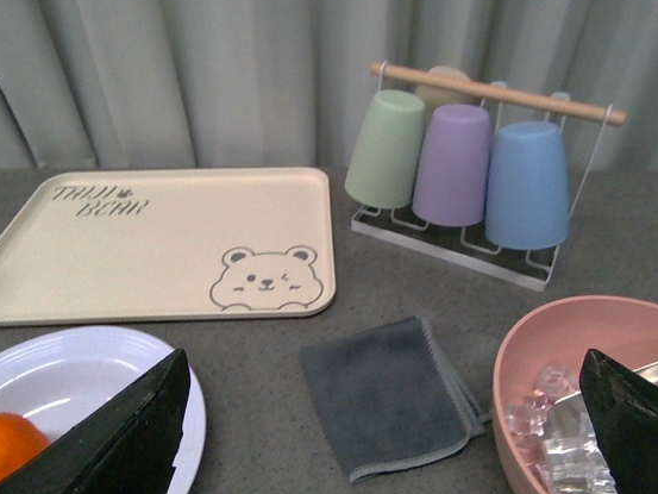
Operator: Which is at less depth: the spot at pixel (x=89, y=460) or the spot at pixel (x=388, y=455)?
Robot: The spot at pixel (x=89, y=460)
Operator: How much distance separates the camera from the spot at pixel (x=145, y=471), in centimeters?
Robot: ~8.1 cm
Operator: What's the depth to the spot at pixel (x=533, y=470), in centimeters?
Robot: ~31.5 cm
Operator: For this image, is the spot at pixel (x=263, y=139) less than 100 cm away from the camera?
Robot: Yep
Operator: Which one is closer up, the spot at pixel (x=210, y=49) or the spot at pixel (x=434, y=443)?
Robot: The spot at pixel (x=434, y=443)
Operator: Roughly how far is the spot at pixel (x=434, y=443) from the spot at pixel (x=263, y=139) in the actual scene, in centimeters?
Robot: ~46.8 cm
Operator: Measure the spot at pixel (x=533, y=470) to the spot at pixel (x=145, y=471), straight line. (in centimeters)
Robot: ~31.1 cm
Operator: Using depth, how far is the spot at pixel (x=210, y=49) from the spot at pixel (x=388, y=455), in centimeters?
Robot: ~50.7 cm
